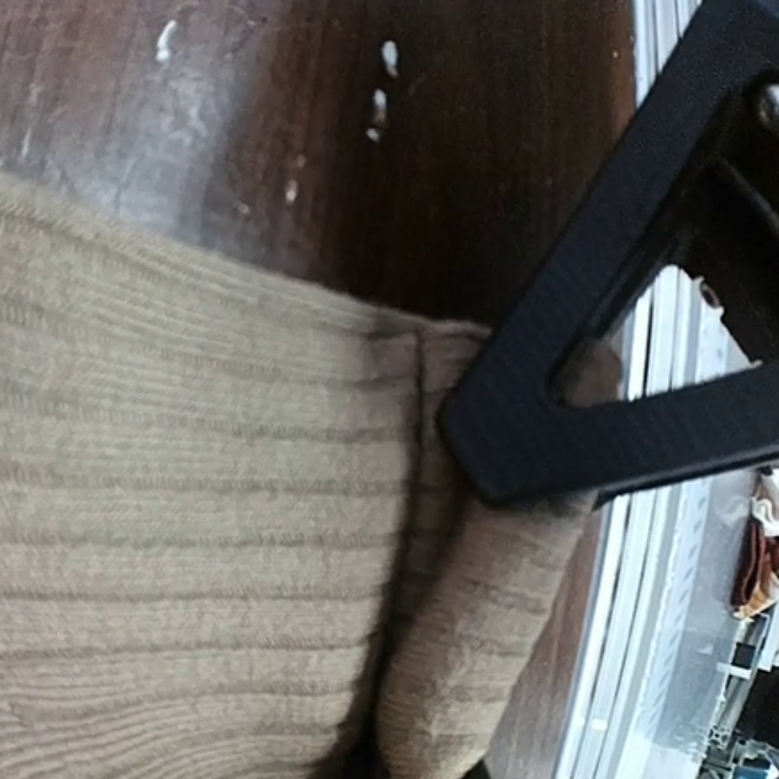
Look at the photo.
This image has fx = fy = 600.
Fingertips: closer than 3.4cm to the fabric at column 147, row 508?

No.

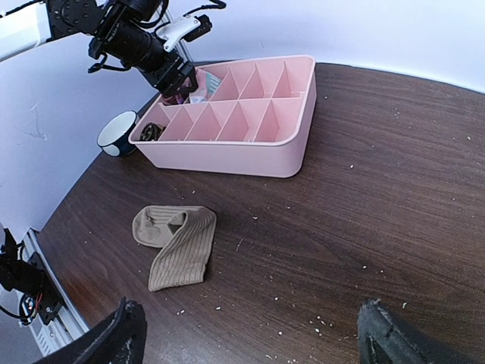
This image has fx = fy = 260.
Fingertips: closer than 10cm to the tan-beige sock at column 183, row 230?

No.

